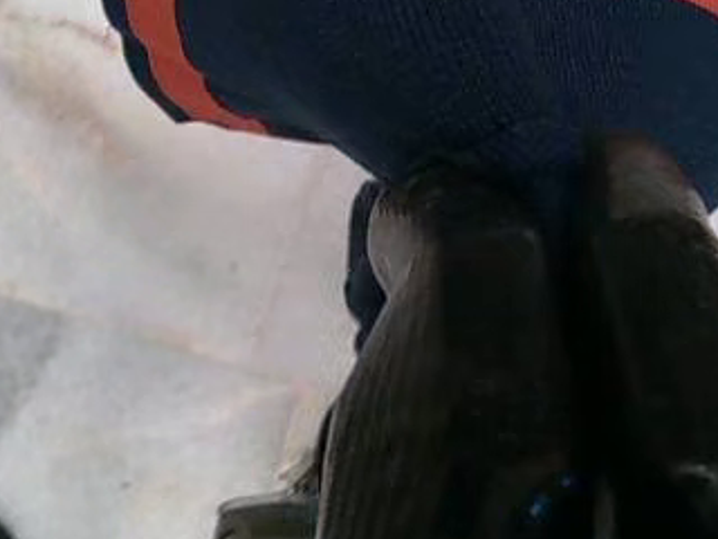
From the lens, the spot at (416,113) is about 0.092 m away.
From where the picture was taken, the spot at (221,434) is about 0.649 m away.
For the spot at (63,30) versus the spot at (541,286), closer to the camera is the spot at (541,286).
